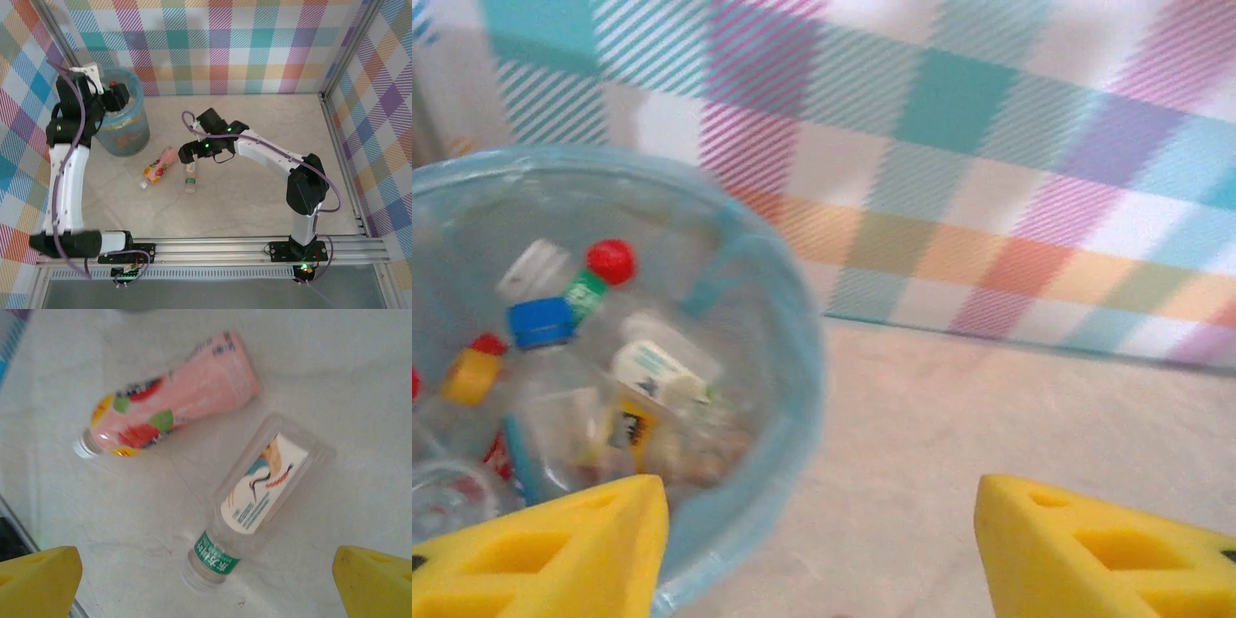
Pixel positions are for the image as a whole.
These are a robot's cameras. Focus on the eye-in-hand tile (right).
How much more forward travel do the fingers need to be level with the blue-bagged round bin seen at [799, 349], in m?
Approx. 0.165m
